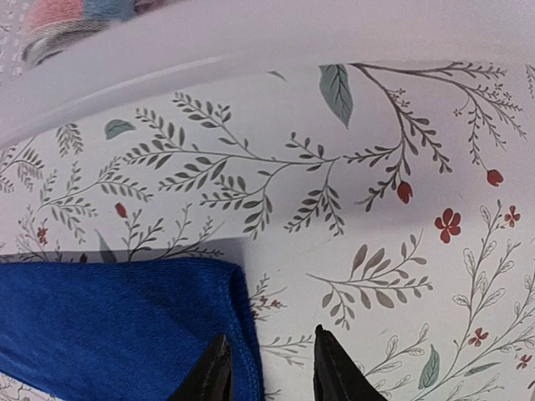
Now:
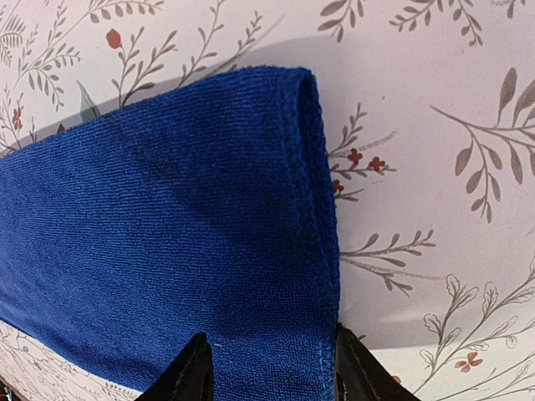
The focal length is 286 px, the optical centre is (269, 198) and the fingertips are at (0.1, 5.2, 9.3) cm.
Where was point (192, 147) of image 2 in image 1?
[177, 294]
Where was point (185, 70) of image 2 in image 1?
[169, 245]
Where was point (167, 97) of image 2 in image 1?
[161, 265]
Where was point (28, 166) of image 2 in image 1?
[59, 278]
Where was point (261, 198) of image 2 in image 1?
[214, 321]
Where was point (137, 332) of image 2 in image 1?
[139, 387]
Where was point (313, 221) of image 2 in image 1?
[241, 332]
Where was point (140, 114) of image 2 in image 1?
[145, 272]
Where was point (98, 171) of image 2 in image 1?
[117, 294]
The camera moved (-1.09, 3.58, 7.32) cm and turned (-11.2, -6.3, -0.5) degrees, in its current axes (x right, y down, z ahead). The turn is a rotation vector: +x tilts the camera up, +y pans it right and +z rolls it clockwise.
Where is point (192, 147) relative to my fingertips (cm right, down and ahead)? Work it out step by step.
In image 1: (177, 294)
Lens distortion: too large to triangulate
Estimated depth: about 8.0 cm
Right of the camera = (x - centre x) * depth / focal length = (192 - 269) * 8.0 / 286 = -2.2 cm
Down from the camera = (y - centre y) * depth / focal length = (147 - 198) * 8.0 / 286 = -1.4 cm
Offset = (right, down, depth) - fingertips = (-2.2, -1.4, 8.0) - (0.1, 5.2, 9.3) = (-2.3, -6.6, -1.3) cm
Between the fingers? no
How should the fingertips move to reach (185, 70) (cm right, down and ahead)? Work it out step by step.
In image 1: (169, 245)
Lens distortion: too large to triangulate
Estimated depth: about 8.2 cm
Right of the camera: about -2.6 cm
Down from the camera: about -4.1 cm
Offset = (right, down, depth) - fingertips = (-2.6, -4.1, 8.2) - (0.1, 5.2, 9.3) = (-2.7, -9.3, -1.1) cm
Between the fingers? no
